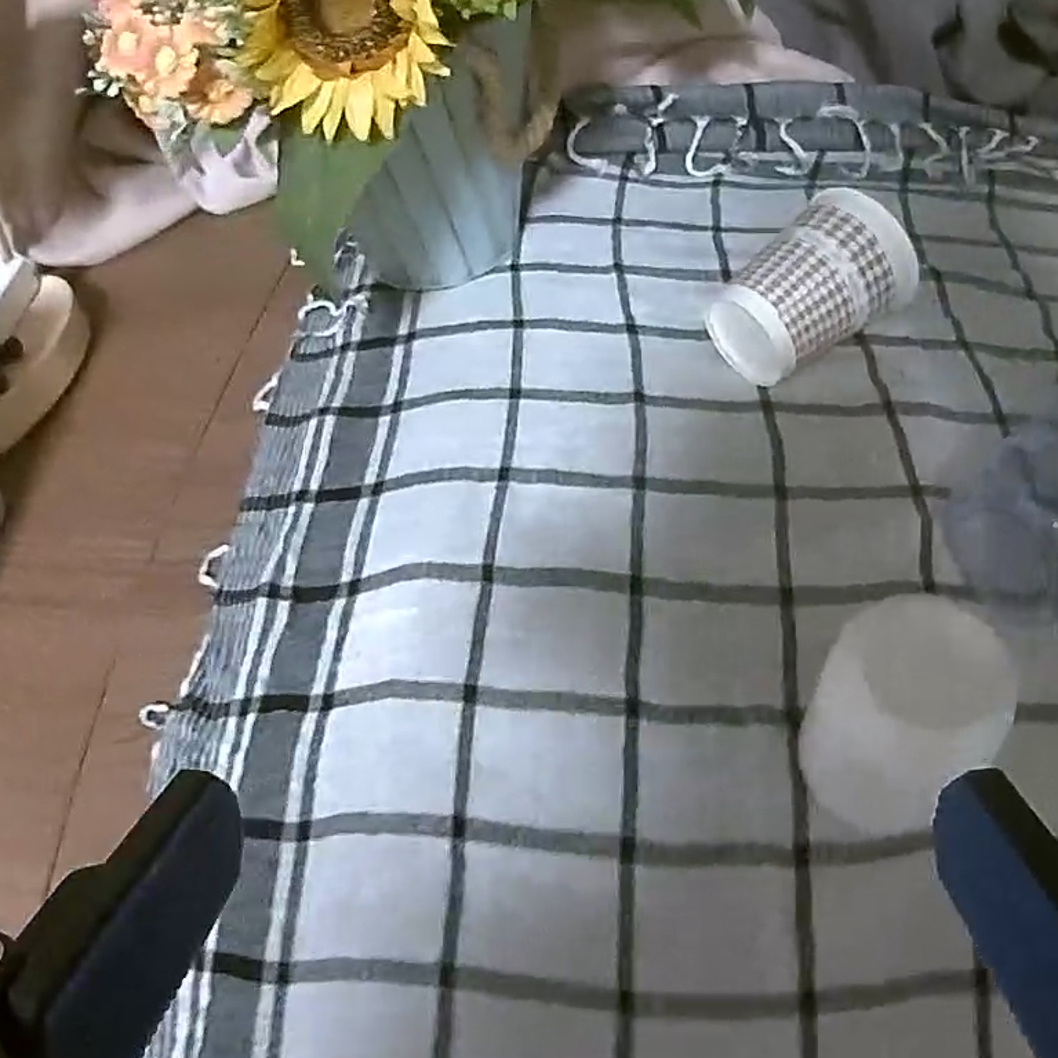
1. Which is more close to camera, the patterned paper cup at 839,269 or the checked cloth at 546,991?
The checked cloth.
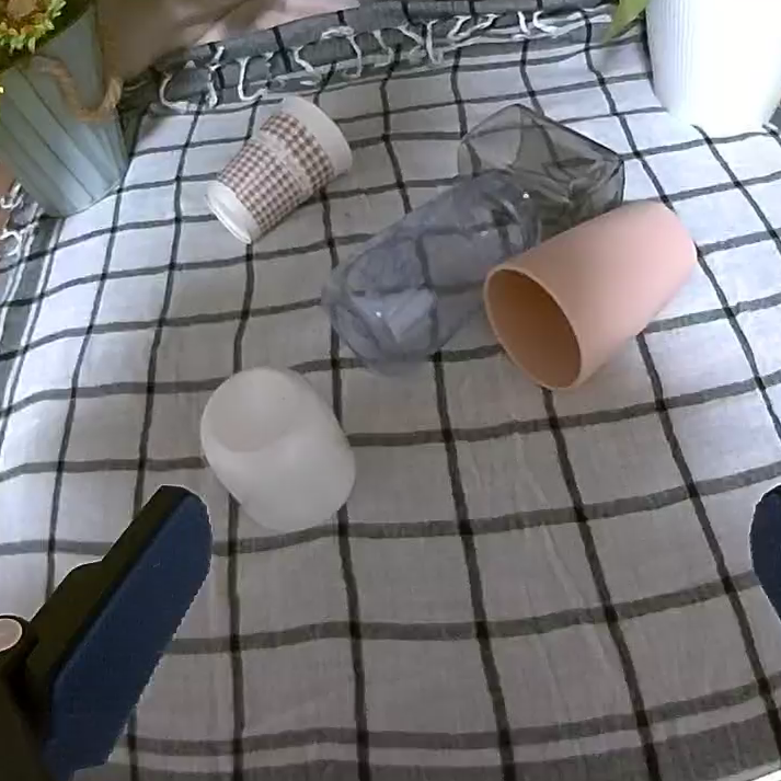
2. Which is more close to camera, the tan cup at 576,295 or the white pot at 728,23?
The tan cup.
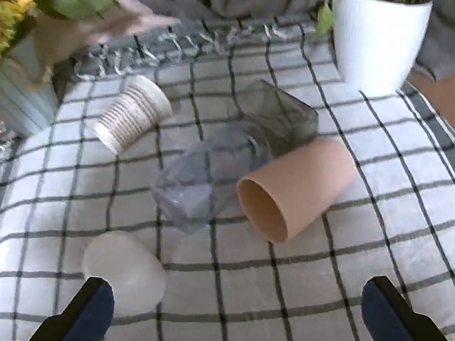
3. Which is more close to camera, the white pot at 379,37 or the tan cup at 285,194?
The tan cup.
